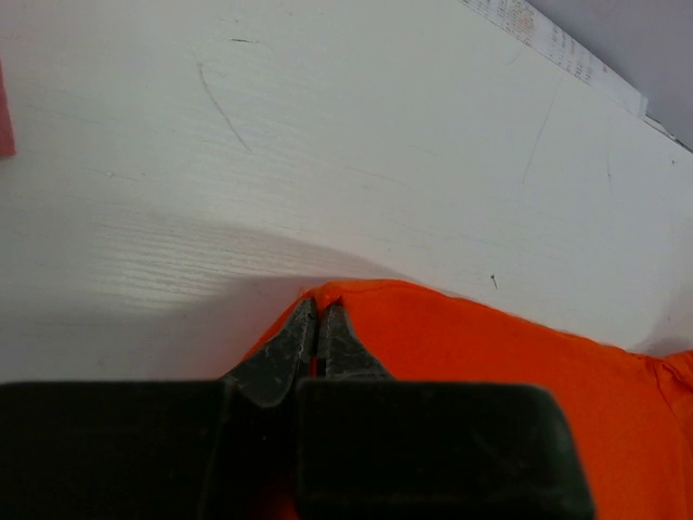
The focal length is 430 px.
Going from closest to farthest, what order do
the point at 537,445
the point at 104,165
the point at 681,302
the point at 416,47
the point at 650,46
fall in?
1. the point at 537,445
2. the point at 104,165
3. the point at 416,47
4. the point at 650,46
5. the point at 681,302

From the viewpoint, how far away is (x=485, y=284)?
10.50 inches

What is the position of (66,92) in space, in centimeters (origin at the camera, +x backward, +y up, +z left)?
(-15.1, 6.2, 9.7)

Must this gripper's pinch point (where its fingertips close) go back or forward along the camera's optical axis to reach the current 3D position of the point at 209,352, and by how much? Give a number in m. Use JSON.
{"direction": "forward", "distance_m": 0.025}

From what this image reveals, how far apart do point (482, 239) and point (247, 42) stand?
0.570ft

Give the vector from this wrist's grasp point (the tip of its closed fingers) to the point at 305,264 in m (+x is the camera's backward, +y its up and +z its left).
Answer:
(-0.050, 0.016, 0.010)

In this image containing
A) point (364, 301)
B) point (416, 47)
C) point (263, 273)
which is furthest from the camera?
point (416, 47)

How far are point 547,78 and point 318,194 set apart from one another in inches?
8.69

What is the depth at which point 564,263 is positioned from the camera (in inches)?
12.40

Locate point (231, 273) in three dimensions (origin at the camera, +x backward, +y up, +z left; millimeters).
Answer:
(-181, -4, 46)

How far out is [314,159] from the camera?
0.670 ft

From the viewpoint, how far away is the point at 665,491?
0.363 meters

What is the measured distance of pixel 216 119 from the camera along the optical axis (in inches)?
7.06

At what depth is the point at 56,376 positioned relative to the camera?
0.147 meters

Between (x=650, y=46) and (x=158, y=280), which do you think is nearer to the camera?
(x=158, y=280)

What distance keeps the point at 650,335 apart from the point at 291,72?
392 mm

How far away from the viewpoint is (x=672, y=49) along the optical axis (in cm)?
35.6

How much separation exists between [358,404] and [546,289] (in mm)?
305

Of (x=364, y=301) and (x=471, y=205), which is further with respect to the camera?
(x=471, y=205)

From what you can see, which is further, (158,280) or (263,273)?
(263,273)

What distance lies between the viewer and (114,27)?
0.159 m

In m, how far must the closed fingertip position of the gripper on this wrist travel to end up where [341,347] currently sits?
0.049

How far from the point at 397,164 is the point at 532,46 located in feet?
0.602

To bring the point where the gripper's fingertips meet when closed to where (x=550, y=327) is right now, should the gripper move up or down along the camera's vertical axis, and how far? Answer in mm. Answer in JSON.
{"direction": "down", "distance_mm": 29}

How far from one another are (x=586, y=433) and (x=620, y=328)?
0.318 ft

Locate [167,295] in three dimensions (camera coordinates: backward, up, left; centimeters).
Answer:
(-16.7, -1.2, 6.7)

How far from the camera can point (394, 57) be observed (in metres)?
0.233
